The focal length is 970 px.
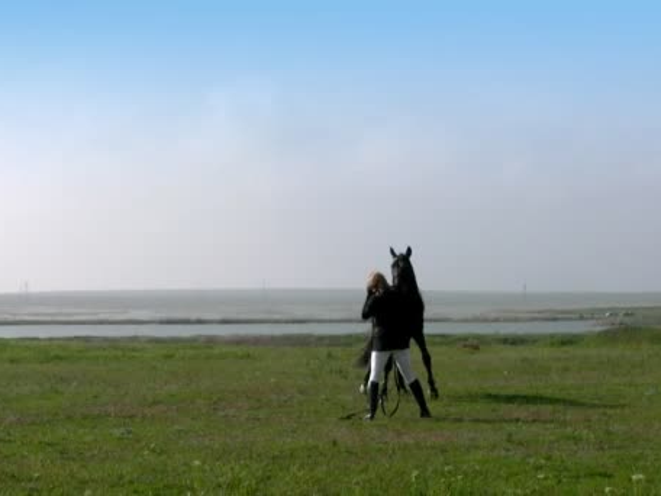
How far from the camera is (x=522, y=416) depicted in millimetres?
15449

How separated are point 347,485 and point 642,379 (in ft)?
44.8

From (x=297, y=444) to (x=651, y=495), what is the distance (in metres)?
4.81

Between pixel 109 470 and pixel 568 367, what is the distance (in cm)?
1707

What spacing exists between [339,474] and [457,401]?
8.18 metres

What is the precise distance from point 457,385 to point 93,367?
11749mm

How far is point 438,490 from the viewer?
9430 mm

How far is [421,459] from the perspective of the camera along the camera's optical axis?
447 inches

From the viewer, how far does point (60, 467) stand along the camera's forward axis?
1107cm

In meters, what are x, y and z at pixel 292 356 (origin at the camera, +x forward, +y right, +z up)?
(33.41, -1.32, -3.73)

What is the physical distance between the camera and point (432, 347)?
137 feet

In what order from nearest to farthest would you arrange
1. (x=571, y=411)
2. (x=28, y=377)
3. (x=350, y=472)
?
1. (x=350, y=472)
2. (x=571, y=411)
3. (x=28, y=377)

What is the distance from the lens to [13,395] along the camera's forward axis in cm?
1948

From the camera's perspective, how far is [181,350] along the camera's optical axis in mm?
39325

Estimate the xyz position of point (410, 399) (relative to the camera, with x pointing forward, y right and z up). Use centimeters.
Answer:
(1879, 157, -295)

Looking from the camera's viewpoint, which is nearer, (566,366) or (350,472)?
(350,472)

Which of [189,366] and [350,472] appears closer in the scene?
[350,472]

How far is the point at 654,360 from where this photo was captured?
27213 millimetres

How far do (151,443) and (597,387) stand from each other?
1043cm

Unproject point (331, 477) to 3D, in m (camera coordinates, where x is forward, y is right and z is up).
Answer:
(10.19, 0.01, -2.42)

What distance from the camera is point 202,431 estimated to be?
1418 cm

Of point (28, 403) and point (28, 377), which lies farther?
point (28, 377)

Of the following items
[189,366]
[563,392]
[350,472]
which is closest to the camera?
[350,472]
